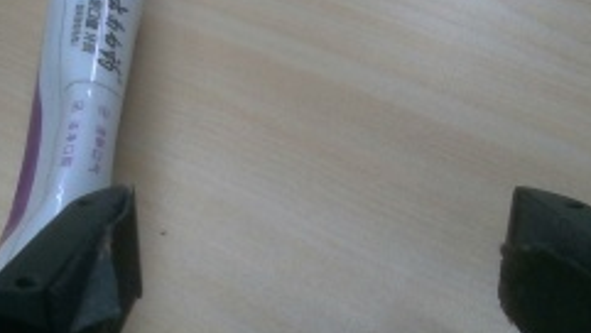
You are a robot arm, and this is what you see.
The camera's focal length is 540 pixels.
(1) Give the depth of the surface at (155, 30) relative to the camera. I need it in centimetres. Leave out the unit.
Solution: 18.8
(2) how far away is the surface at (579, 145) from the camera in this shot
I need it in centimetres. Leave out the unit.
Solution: 15.9
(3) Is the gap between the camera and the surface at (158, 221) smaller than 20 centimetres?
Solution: yes
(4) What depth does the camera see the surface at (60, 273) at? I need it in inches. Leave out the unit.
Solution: 2.6
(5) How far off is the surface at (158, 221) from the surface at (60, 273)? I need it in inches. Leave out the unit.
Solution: 3.3
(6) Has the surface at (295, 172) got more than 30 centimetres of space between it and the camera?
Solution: no
